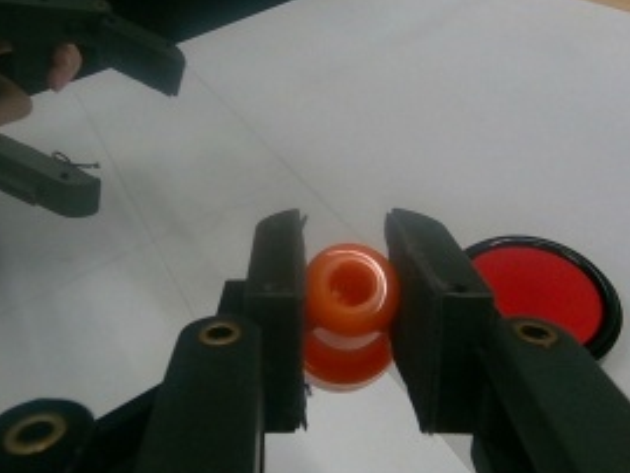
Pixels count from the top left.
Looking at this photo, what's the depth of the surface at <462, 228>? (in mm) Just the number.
258
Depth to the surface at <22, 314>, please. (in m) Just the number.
0.260
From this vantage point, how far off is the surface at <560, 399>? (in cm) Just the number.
5.7
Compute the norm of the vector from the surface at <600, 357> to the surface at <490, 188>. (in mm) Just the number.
112
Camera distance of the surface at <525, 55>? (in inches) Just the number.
14.4
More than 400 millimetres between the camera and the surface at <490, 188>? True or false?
False.
